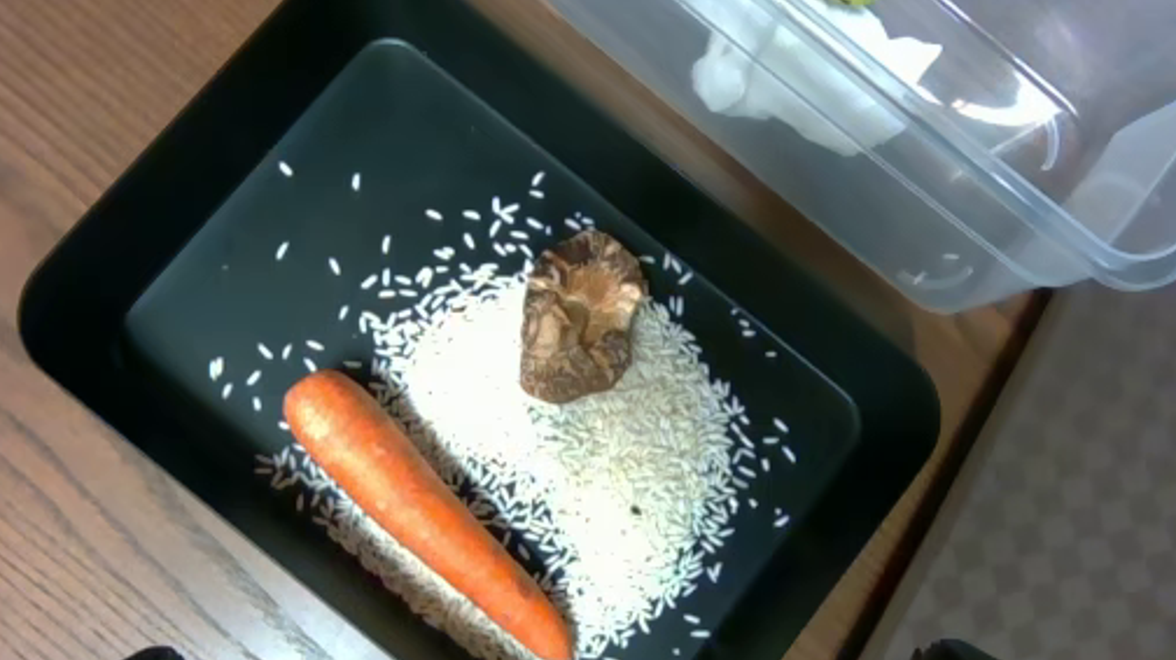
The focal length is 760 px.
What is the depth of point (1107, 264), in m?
0.207
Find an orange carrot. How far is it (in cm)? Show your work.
Position in the image: (348, 434)
Edge pixels: (405, 547), (458, 501)
Size in pixels = √((458 - 405)² + (547 - 501)²) = 70 px
Physical size ≈ 2.4 cm
Distance from the camera = focal length × physical size / size in pixels = 760 × 2.4 / 70 = 26.1 cm
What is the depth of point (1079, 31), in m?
0.288
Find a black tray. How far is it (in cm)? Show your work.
Position in the image: (162, 290)
Edge pixels: (175, 123), (799, 628)
Size in pixels = √((799 - 175)² + (628 - 123)²) = 803 px
Physical size ≈ 27.5 cm
Distance from the camera = focal length × physical size / size in pixels = 760 × 27.5 / 803 = 26.0 cm
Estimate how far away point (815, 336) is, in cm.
28.5
